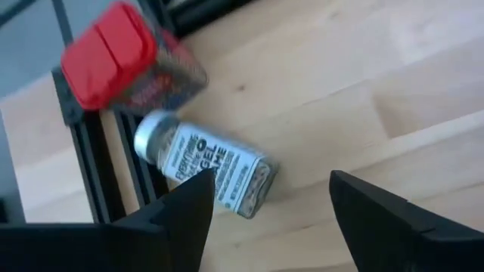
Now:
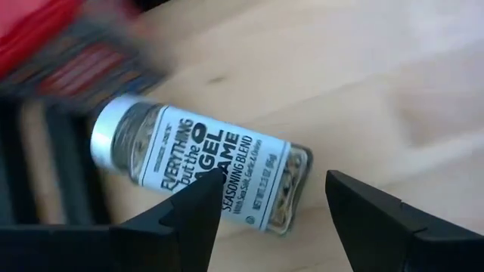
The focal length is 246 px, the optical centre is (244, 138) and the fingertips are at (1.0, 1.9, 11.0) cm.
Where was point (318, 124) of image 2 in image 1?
[314, 122]
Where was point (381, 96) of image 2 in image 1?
[369, 99]
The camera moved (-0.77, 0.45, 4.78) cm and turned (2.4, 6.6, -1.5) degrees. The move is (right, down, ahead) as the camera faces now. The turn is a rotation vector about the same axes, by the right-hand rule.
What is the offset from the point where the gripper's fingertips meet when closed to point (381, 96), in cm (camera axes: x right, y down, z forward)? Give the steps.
Same point in image 1: (369, 99)
Lens distortion: small
Corrected for the turn = (369, 99) rotated by (-2.4, -6.6, 1.5) degrees = (335, 114)
Disparity in x = 335 - 381 = -46 px
Pixels from centre = 335 - 244 = 91 px
Depth = (focal length × move right - pixels from centre × move ahead) / disparity = (246 × (-0.77) - 91 × 4.78) / (-46) = (-189.42 - 434.98) / (-46) = -624.4 / (-46) = 13.6 cm
Right of the camera = (x - centre x) × depth / focal length = (381 - 244) × 13.6 / 246 = 7.6 cm
Down from the camera = (y - centre y) × depth / focal length = (96 - 138) × 13.6 / 246 = -2.3 cm
Offset = (right, down, depth) - fingertips = (7.6, -2.3, 13.6) - (1.0, 1.9, 11.0) = (6.6, -4.2, 2.6) cm
Between the fingers? no
